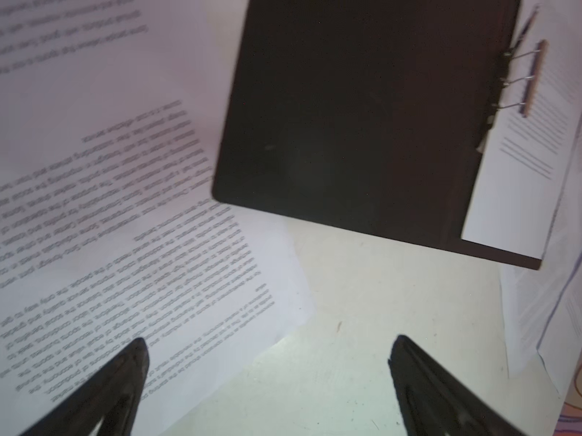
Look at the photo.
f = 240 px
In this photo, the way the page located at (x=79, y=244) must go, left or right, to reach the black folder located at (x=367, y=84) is right.
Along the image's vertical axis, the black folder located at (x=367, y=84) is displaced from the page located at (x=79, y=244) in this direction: up.
